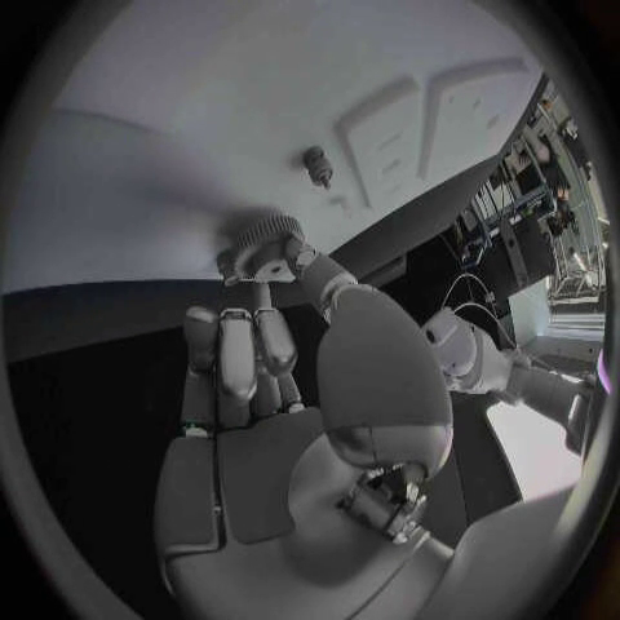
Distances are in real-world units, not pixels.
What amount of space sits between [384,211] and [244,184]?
0.574 feet

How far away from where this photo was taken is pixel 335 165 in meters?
0.103

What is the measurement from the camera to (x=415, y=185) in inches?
6.07

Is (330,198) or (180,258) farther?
(330,198)

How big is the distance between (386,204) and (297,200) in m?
0.121

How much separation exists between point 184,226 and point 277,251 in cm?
6.6

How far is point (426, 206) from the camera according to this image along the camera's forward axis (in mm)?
238

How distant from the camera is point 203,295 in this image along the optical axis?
0.641 feet

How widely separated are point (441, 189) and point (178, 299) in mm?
378

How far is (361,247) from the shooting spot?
316 mm

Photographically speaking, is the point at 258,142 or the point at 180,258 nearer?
the point at 258,142

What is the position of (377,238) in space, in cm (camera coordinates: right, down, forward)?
(13.8, -10.8, 30.6)

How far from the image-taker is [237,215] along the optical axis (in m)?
0.108

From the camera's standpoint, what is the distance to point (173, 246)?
97 mm

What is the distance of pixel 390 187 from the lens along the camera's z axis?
0.142 metres

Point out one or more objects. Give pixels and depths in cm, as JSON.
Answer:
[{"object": "gear", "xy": [265, 238], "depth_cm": 11.3}, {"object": "small peg", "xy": [317, 164], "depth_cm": 8.4}, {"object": "board", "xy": [168, 155], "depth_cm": 4.9}]

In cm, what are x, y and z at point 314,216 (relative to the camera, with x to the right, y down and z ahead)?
(0.9, -6.9, 15.3)

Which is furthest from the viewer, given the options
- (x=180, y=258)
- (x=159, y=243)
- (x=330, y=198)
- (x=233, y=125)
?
(x=330, y=198)
